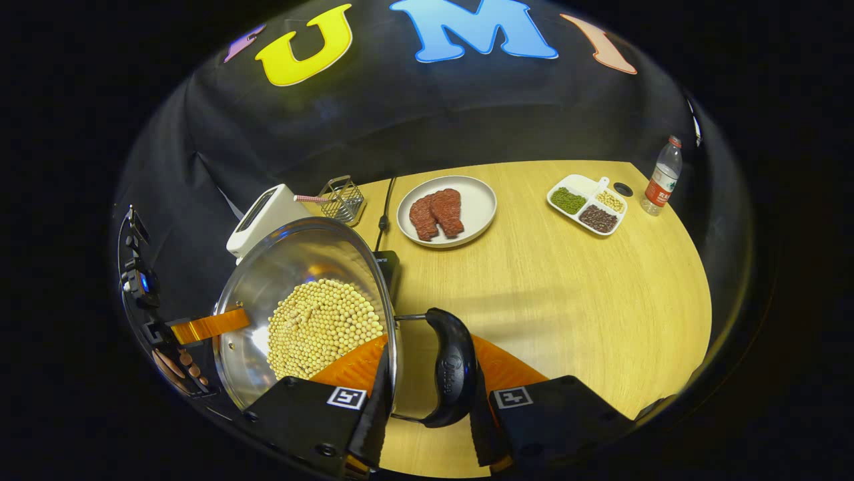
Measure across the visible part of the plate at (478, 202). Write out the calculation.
Physical size ≈ 20.8 cm
Edges: (397, 211), (495, 211)
Apparent size = 495 - 397 = 98 px
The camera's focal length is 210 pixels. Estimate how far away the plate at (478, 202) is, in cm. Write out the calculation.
Depth = focal length * physical size / apparent size = 210 * 20.8 / 98 = 44.6 cm
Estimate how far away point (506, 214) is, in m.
0.41
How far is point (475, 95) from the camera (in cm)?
37.8
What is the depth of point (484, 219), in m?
0.41
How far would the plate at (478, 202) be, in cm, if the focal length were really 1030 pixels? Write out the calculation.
Depth = focal length * physical size / apparent size = 1030 * 20.8 / 98 = 218.6 cm
